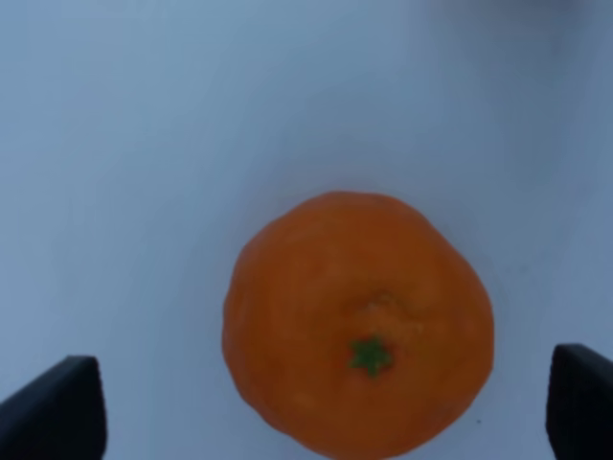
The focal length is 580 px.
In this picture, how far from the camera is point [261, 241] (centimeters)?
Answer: About 15.7 centimeters.
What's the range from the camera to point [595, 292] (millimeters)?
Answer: About 200 millimeters.
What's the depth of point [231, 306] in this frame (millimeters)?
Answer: About 159 millimeters.
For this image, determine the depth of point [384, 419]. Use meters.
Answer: About 0.146 meters.
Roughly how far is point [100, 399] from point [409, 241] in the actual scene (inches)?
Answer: About 3.1 inches.
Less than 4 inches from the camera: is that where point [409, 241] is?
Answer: Nope.
